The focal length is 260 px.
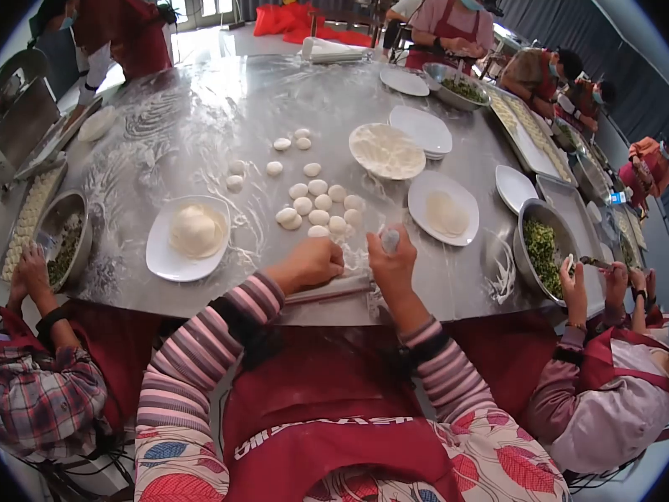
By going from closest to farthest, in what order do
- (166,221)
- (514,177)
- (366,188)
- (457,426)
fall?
1. (457,426)
2. (166,221)
3. (366,188)
4. (514,177)

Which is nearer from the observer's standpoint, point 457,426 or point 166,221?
point 457,426

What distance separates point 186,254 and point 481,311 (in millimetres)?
596

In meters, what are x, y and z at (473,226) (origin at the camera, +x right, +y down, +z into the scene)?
(0.318, -0.056, 0.528)

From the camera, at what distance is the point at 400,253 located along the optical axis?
1.193 feet

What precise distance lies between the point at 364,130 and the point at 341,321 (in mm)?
420

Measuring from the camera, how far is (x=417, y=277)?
0.474 m

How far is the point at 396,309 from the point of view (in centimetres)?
37.6

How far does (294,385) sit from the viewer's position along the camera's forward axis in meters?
0.368

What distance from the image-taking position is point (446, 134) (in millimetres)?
625

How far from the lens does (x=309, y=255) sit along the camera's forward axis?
0.351m

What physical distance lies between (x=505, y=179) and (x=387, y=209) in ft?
1.349

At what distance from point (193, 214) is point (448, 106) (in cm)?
89.4

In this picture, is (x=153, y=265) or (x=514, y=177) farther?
(x=514, y=177)

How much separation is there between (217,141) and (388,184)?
43.9 cm

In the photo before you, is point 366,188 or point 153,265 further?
point 366,188

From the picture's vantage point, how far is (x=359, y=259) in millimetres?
476

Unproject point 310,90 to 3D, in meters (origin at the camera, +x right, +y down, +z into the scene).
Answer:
(-0.073, -0.498, 0.682)

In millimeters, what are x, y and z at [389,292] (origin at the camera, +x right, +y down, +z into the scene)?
(81, 62, 374)

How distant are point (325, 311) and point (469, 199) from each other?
0.436m

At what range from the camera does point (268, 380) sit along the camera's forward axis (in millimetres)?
371

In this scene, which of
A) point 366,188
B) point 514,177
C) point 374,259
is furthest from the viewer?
point 514,177

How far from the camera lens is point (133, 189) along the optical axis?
1.562ft
